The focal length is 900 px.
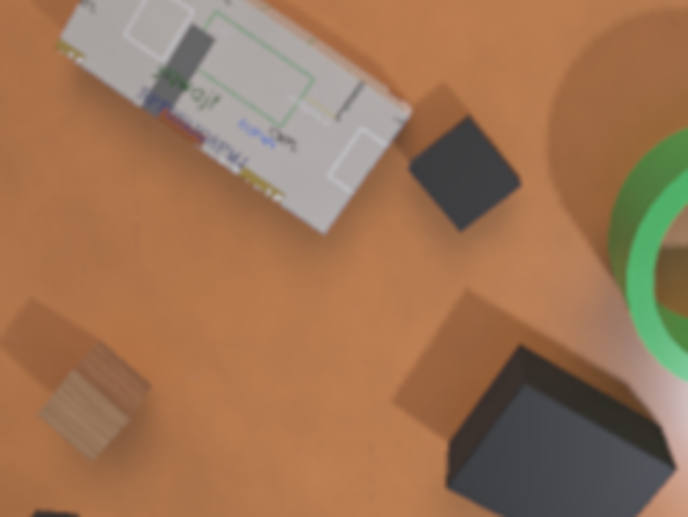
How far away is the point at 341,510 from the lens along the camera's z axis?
0.404 meters

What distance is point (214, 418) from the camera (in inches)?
15.64

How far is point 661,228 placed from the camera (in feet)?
0.963

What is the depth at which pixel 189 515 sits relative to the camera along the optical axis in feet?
1.370

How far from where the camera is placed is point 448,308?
1.197ft

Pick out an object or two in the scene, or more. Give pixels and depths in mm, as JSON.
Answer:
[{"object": "block", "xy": [465, 172], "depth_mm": 330}, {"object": "box", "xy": [230, 76], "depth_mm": 325}]
